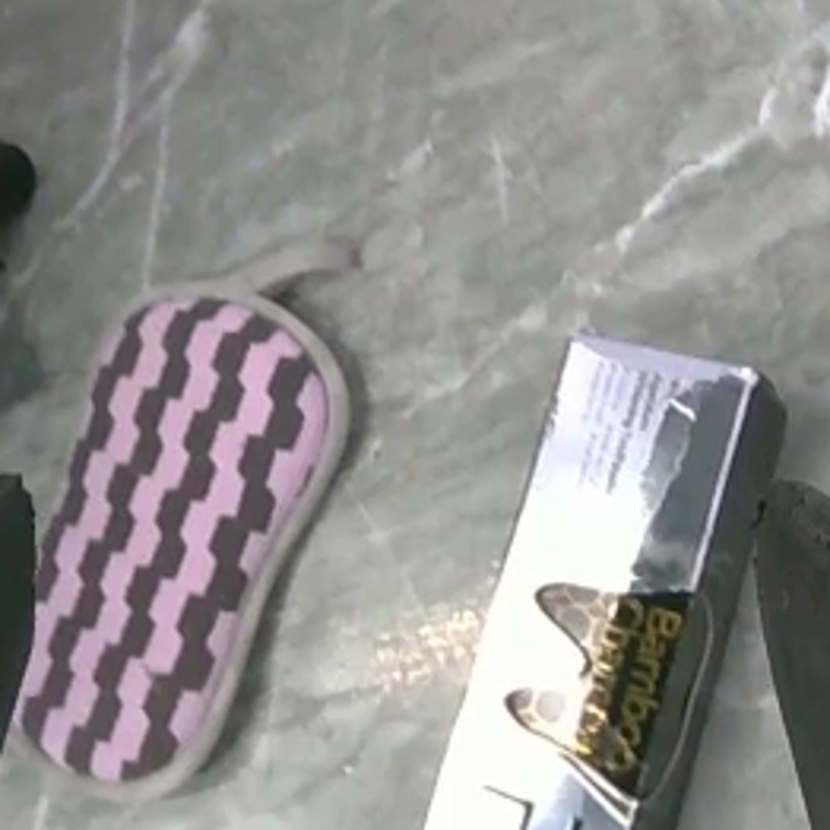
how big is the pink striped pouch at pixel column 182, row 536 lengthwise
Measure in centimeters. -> 16.4 centimeters
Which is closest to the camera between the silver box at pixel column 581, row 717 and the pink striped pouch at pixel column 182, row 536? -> the silver box
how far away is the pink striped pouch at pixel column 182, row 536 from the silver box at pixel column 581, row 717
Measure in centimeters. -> 13.6 centimeters
